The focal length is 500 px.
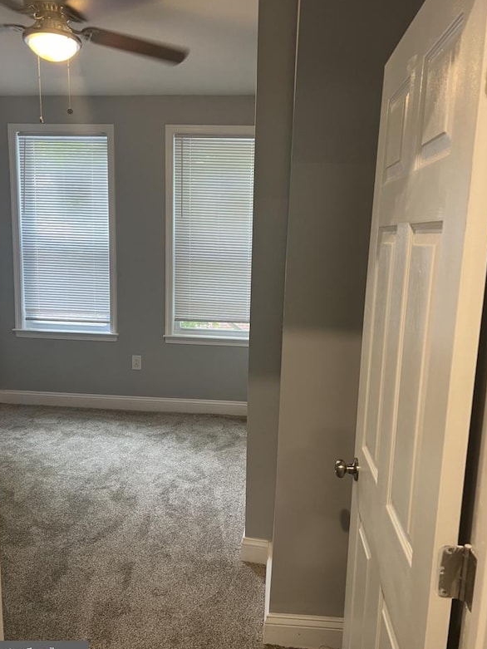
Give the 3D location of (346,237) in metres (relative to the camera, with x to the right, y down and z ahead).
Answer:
(0.34, -0.29, 1.66)

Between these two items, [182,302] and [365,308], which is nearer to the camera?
[365,308]

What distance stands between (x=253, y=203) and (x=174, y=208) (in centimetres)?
220

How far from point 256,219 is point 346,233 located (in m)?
0.58

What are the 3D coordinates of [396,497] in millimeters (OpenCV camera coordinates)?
(309, 349, 1012)

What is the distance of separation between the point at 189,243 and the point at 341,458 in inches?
110

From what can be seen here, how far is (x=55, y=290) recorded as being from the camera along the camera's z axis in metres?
4.41

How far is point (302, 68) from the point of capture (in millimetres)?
1595

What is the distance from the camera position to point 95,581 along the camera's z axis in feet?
7.51

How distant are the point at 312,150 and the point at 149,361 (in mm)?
3107

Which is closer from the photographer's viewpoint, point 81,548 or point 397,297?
point 397,297

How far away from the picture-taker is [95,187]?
13.8 feet

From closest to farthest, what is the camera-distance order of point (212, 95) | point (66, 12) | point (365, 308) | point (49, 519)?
point (365, 308)
point (66, 12)
point (49, 519)
point (212, 95)

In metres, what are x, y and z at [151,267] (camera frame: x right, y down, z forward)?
(-0.78, -0.48, 4.25)

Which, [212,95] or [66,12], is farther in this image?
[212,95]

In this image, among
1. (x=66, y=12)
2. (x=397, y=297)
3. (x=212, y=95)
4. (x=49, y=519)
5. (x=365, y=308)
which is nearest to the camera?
(x=397, y=297)

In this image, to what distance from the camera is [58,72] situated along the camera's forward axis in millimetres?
3478

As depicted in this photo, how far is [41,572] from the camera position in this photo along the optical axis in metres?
2.34

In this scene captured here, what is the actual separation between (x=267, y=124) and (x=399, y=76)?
1.04 metres

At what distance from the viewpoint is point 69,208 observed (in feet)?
14.0

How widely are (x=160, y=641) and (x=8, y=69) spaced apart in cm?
357

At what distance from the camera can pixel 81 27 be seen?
2580 mm

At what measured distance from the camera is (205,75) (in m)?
3.48
